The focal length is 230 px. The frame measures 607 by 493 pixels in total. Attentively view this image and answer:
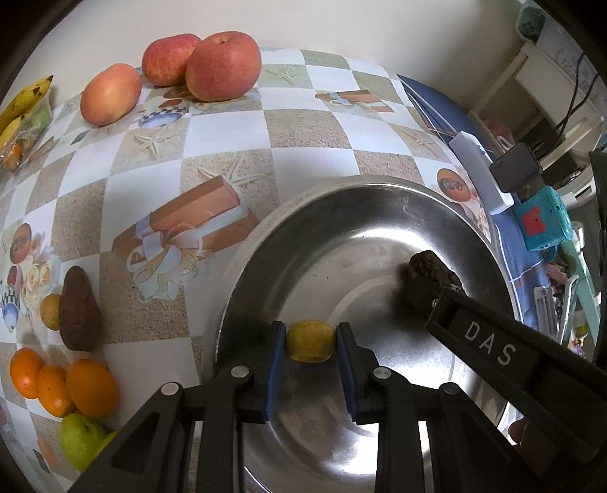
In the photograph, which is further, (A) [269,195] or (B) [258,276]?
(A) [269,195]

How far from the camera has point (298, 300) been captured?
133 millimetres

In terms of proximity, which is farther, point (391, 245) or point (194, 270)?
point (391, 245)

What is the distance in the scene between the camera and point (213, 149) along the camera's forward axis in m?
0.146

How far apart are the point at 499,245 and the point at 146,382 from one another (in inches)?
13.14

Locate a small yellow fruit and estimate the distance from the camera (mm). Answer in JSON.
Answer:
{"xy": [310, 340], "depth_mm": 113}

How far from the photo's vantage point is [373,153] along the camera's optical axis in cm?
17.5

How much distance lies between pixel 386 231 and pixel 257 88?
0.661 feet

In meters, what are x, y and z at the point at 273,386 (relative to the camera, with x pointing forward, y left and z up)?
(0.078, 0.013, -0.045)

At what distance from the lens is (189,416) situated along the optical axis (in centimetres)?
6.1

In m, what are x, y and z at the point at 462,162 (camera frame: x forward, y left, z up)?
(0.231, -0.201, 0.135)

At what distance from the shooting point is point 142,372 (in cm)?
10.1

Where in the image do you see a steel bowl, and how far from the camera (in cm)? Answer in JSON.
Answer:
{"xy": [379, 235], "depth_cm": 15.6}

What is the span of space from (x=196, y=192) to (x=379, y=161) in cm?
14.3

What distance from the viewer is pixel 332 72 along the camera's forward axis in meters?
0.225

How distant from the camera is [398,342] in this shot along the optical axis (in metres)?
0.141

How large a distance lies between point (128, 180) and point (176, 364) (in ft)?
0.435

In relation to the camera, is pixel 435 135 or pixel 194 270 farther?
pixel 435 135

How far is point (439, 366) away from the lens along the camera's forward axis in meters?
0.143
